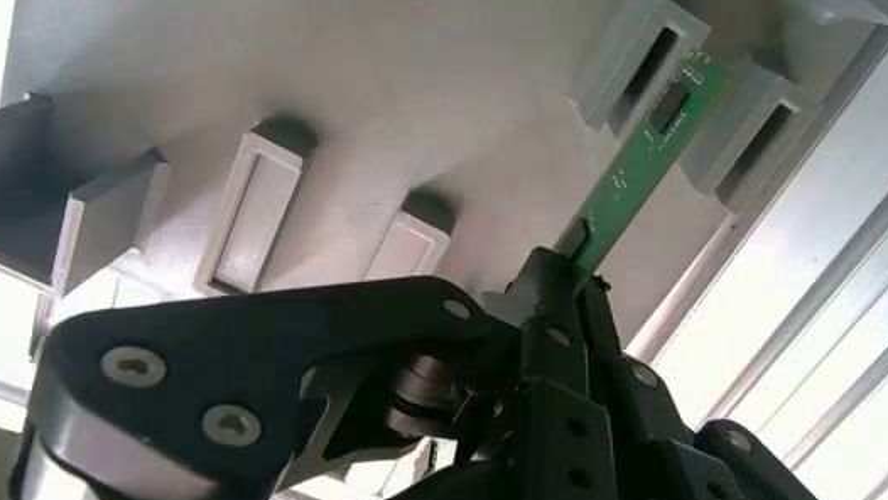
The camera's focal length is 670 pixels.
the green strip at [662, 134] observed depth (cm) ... 15.2
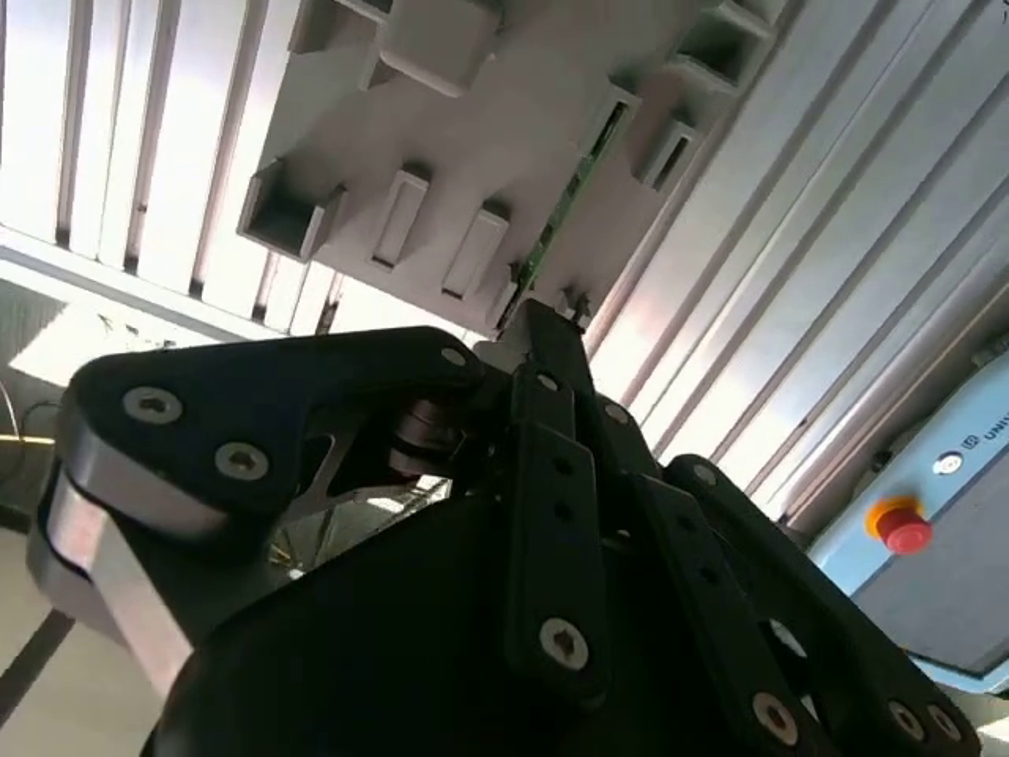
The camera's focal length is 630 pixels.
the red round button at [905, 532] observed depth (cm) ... 38.7
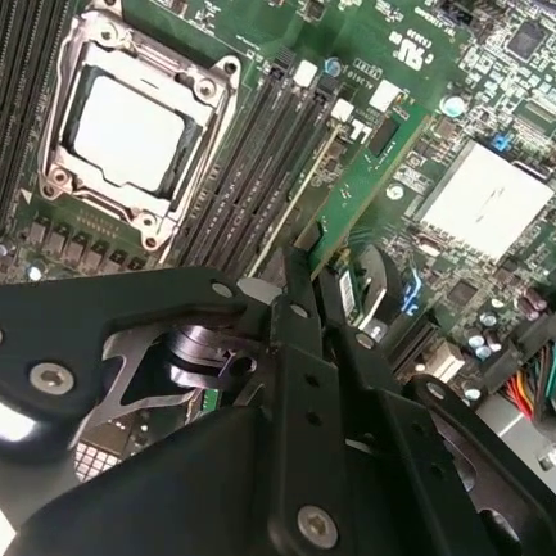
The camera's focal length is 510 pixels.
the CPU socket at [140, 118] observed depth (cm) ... 22.6
